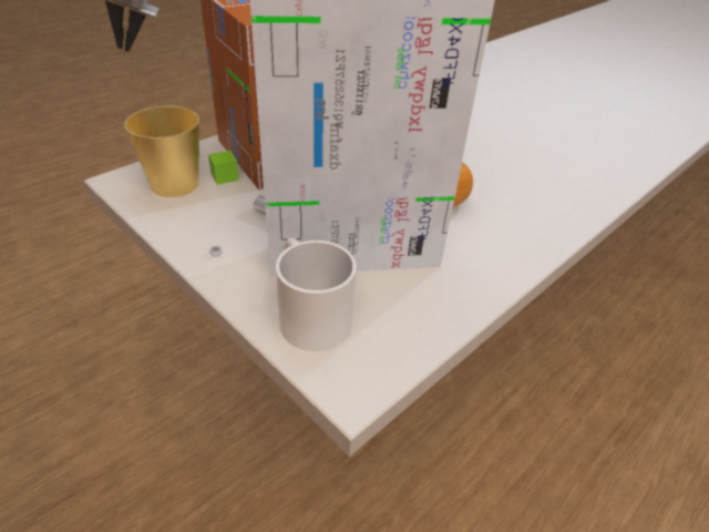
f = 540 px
The estimated distance from the block at (223,167) to the mug at (315,309) is 328 mm.
Measured from the camera, the spot at pixel (597,51) is 1232 mm away.
The camera sees the cup at (166,154) at a depth of 657 mm.
In this photo, of the mug at (315,309) and the block at (223,167), the one closer to the camera is the mug.
